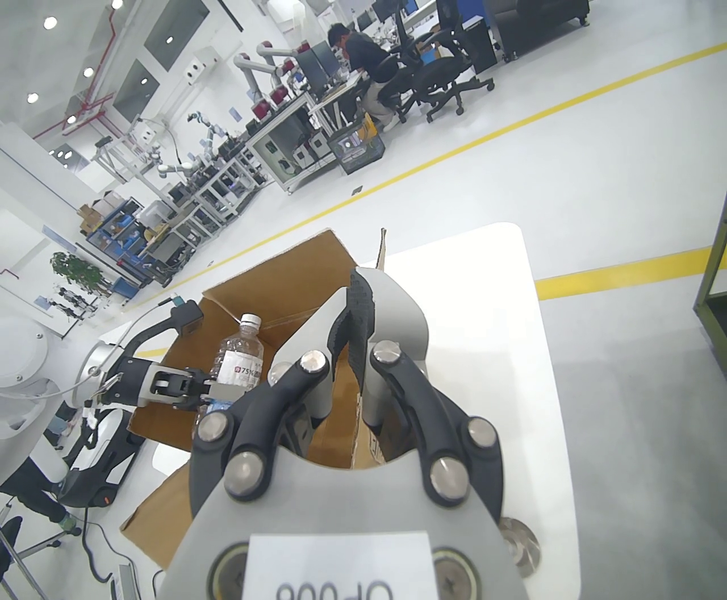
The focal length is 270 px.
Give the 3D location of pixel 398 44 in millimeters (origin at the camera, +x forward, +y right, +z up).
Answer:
(2777, 515, 2710)

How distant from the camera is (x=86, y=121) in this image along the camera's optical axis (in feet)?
17.927

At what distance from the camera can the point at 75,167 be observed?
210.26 inches

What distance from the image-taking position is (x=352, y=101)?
2.994 meters

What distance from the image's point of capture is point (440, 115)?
2768 mm

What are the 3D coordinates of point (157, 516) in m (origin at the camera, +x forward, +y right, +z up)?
(0.315, -0.238, -0.273)

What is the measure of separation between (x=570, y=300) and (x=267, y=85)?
487.5cm

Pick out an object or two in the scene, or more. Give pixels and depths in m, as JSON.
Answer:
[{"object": "white table", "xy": [483, 319], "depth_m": 0.455}]

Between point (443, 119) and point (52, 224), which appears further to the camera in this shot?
point (52, 224)

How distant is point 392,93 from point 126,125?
20.853ft

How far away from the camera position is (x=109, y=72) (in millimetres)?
5030

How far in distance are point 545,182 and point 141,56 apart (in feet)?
24.624

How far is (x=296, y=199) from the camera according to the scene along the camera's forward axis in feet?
12.213

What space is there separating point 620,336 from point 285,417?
115.8cm

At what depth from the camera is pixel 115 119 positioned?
5.702m

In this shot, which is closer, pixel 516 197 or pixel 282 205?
pixel 516 197

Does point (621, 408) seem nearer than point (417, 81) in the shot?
Yes

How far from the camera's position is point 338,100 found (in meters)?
2.957
